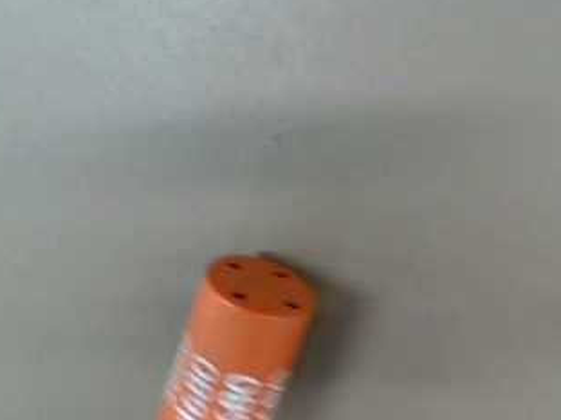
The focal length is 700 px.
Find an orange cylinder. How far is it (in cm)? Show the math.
Pixel: (251, 318)
Edge pixels: (181, 344), (286, 382)
Apparent span = sqrt((286 - 181)^2 + (382 - 344)^2) = 112 px
Real span: about 4.4 cm
Distance from the camera = focal length * real span / apparent span = 700 * 4.4 / 112 = 27.5 cm
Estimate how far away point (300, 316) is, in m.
0.27
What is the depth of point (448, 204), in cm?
26.7
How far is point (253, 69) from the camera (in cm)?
28.0
